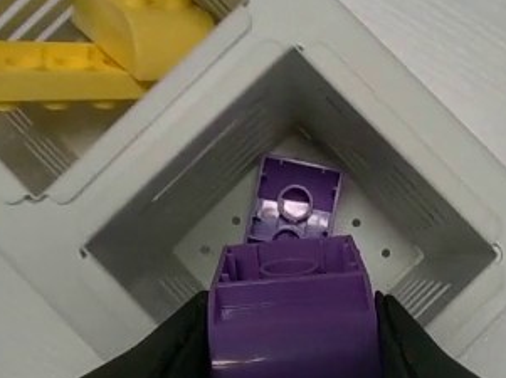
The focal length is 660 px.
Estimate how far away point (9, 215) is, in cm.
16.5
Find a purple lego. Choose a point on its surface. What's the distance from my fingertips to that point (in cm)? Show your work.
Where the fingertips would meet: at (298, 310), depth ≈ 14.9 cm
Purple lego: at (289, 318), depth ≈ 12.3 cm
Ahead = object depth - fingertip depth = 12.3 - 14.9 = -2.6 cm
Right of the fingertips ≈ -0.1 cm
Down from the fingertips ≈ -0.1 cm
Total distance = √(ahead² + right² + down²) = √((-2.6)² + (-0.1)² + (-0.1)²) = 2.6 cm
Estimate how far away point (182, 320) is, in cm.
12.6
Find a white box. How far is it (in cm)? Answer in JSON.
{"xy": [115, 210], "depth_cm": 16.5}
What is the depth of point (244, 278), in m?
0.156
